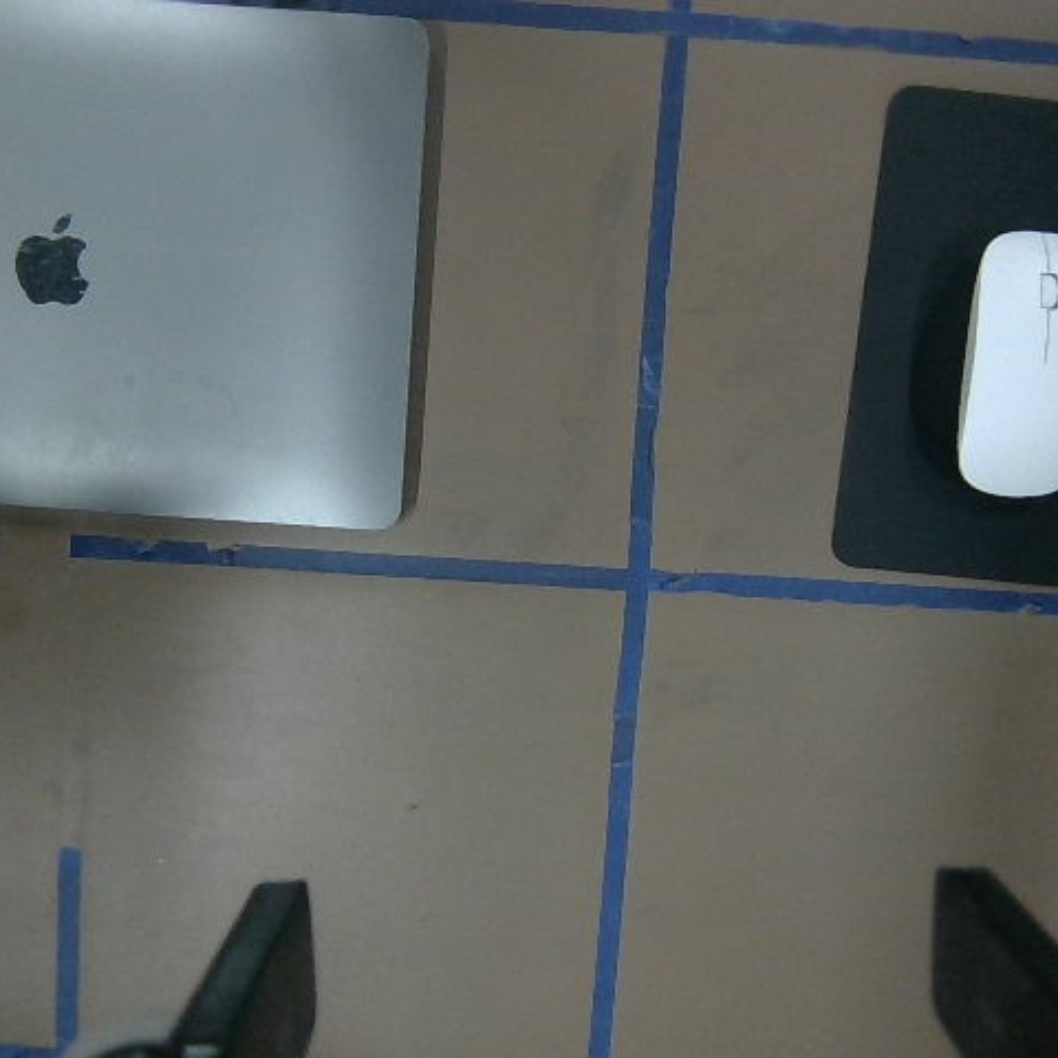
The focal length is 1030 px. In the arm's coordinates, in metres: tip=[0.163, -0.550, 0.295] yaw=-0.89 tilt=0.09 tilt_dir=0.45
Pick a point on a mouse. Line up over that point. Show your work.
Mouse: at (1043, 307)
Spot straight below the gripper: (557, 641)
Gap right in the image ≈ 0.204 m
Gap up in the image ≈ 0.139 m
Image right, in the arm's axes = (cos(yaw), sin(yaw)) = (cos(-0.89), sin(-0.89)) = (0.629, -0.777)
Image up, in the arm's axes = (-sin(yaw), cos(yaw)) = (0.777, 0.629)
Move = gap right × image right + gap up × image up = 0.204 × (0.629, -0.777) + 0.139 × (0.777, 0.629) = (0.236, -0.071) m
Target = tip + move = (0.163, -0.550) + (0.236, -0.071) = (0.399, -0.621) m
Length of the move = √(0.236² + (-0.071)²) = 0.246 m
Lined up before moving (within 0.02 m)? 0.246 ≥ 0.02, so no
